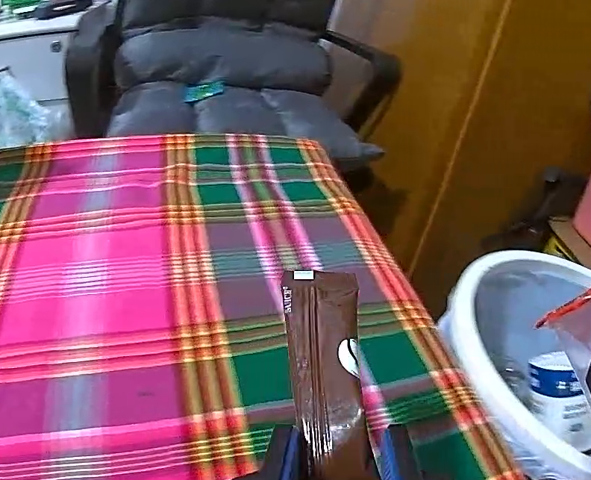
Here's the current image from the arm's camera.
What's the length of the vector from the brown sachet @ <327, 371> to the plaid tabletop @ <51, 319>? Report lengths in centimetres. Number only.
19.8
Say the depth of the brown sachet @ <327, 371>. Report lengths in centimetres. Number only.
12.7
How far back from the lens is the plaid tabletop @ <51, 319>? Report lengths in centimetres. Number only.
24.7
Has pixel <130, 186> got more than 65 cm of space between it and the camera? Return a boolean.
False
